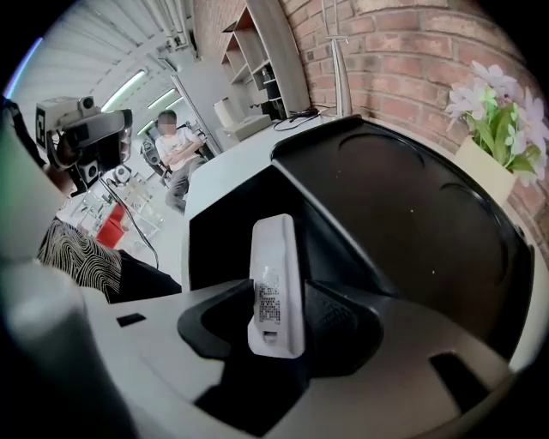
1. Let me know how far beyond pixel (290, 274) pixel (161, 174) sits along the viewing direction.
41.4 inches.
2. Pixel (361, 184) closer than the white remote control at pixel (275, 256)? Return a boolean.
True
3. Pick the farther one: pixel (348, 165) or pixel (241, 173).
Pixel (241, 173).
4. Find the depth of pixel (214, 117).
47.9 inches.
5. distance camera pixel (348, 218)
2.9 inches.
